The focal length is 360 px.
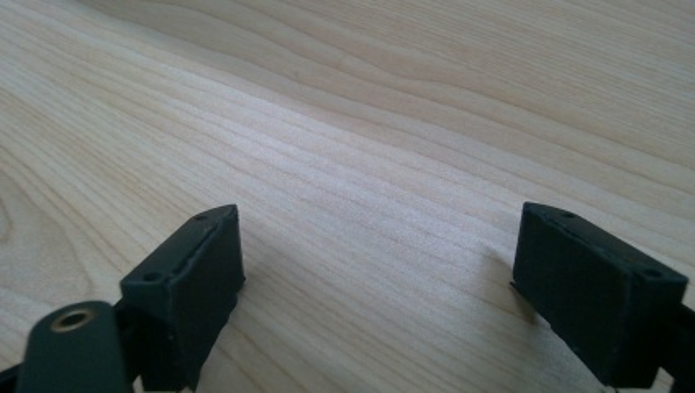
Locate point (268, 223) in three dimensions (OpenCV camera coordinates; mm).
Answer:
(-25, 9, 112)

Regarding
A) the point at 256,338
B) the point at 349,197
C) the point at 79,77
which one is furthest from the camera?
the point at 79,77

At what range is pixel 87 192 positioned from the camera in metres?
0.117

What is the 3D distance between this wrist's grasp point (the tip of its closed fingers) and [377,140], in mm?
31

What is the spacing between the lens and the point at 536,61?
148 millimetres

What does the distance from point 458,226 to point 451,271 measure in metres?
0.015

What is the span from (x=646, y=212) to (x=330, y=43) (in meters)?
0.132

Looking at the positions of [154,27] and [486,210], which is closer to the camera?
[486,210]

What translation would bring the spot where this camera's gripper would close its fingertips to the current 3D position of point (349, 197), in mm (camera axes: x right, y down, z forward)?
(-8, -6, 4)

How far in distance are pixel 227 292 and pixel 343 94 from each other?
0.090m

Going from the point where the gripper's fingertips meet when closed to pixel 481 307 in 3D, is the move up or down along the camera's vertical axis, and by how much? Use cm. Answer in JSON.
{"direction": "down", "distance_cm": 2.4}

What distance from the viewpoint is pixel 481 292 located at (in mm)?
101

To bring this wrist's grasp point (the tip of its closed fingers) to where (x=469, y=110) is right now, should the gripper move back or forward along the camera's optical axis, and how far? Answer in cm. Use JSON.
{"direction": "forward", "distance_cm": 2.2}

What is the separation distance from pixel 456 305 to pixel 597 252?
0.144 ft

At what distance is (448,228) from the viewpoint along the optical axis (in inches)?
4.36

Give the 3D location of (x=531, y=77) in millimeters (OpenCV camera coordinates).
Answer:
(75, -48, 143)

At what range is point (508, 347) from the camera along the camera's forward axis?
94 millimetres

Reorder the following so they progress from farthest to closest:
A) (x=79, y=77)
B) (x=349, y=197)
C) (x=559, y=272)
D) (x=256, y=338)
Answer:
(x=79, y=77) > (x=349, y=197) > (x=256, y=338) > (x=559, y=272)

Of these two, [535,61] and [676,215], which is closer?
[676,215]

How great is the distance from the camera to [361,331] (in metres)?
0.096

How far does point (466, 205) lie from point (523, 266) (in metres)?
0.033

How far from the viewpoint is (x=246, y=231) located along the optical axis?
0.363 feet

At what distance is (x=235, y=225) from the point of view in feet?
0.271

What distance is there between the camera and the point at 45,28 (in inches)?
6.23

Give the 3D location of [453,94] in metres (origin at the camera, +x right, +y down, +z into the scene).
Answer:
(0.041, -0.040, 0.139)

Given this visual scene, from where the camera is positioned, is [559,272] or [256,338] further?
[256,338]

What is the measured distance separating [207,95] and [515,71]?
0.124 metres
